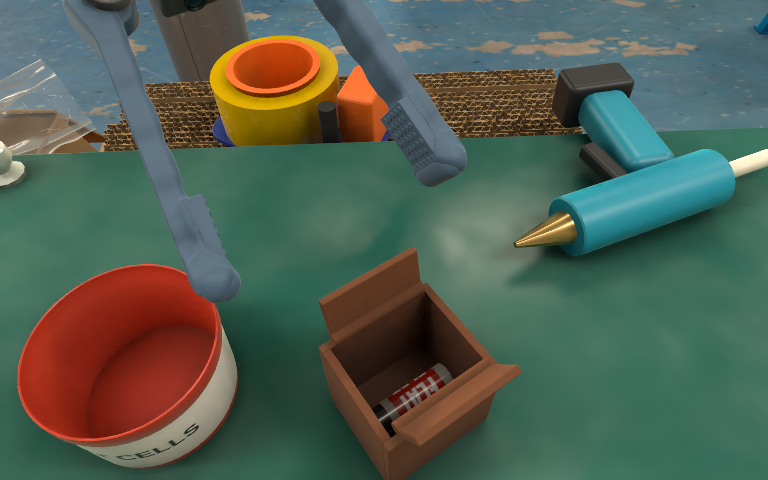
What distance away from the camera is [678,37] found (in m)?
1.791

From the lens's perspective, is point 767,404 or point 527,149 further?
point 527,149

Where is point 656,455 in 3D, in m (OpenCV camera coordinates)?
(0.134, 0.106, 0.266)

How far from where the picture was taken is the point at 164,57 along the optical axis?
1.792m

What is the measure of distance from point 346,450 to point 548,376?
0.374ft

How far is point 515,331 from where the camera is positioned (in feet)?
1.014

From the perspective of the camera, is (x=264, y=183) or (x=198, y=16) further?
(x=198, y=16)

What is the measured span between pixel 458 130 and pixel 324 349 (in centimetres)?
30.6

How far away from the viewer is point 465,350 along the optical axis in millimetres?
248

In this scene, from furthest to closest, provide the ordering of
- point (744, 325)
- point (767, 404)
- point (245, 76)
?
1. point (245, 76)
2. point (744, 325)
3. point (767, 404)

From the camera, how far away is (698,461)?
0.865ft

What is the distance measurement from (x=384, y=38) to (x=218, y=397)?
0.184 metres

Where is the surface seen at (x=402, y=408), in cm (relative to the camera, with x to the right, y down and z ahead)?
(0.9, 8.3, 26.6)

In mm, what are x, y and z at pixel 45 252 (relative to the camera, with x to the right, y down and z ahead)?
(-220, 8, 352)

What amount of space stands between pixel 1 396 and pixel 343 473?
0.191 meters

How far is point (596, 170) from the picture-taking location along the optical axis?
36.5 cm

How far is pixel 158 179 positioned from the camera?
198 millimetres

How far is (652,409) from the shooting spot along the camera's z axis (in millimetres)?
280

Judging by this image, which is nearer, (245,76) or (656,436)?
(656,436)

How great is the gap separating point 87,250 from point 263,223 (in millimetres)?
114

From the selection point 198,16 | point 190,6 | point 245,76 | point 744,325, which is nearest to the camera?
point 190,6

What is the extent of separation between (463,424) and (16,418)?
233 mm

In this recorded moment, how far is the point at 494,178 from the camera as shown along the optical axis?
383mm
